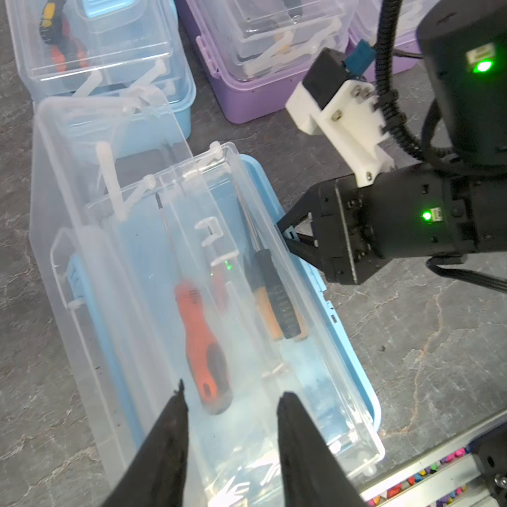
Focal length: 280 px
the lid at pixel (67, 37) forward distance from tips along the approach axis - 310 millimetres
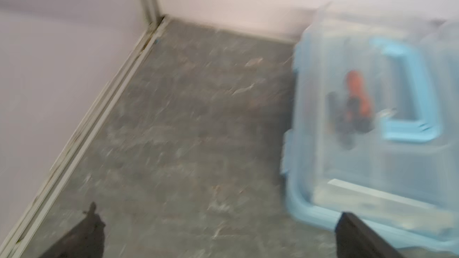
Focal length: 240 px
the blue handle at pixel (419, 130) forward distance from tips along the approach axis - 165 millimetres
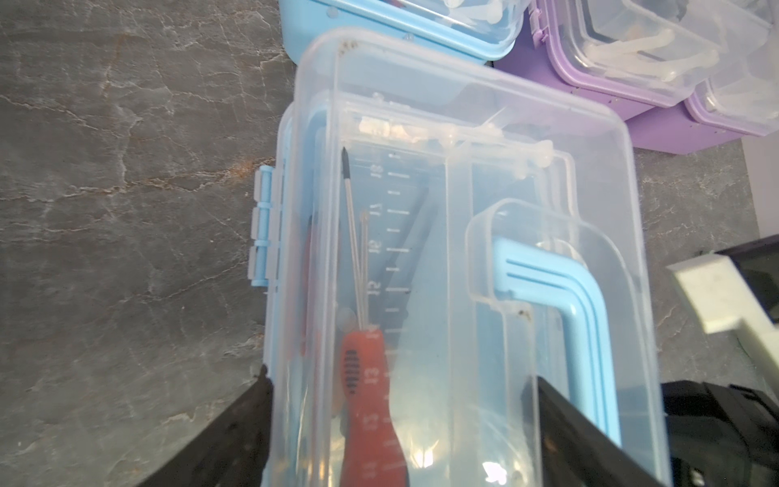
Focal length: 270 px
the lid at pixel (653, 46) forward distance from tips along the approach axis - 172 millimetres
